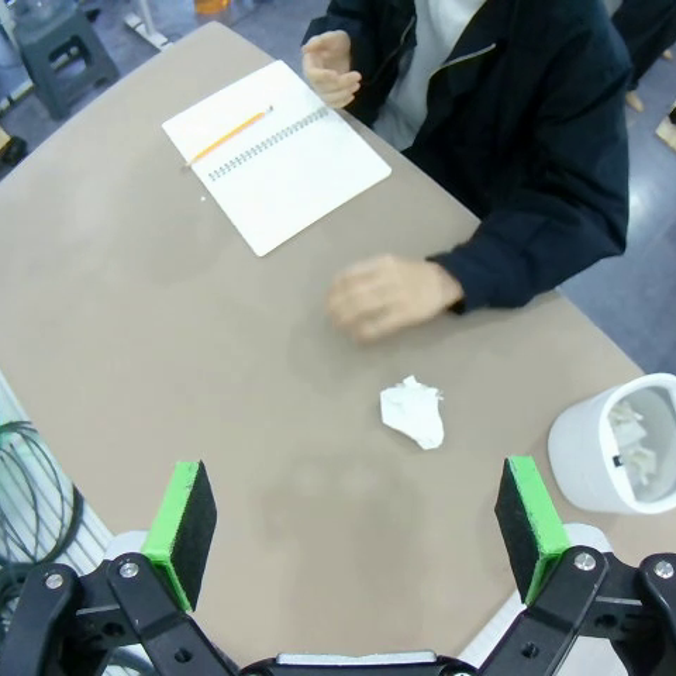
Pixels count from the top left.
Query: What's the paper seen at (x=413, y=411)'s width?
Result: 0.068 m
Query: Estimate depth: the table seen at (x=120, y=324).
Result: 0.566 m
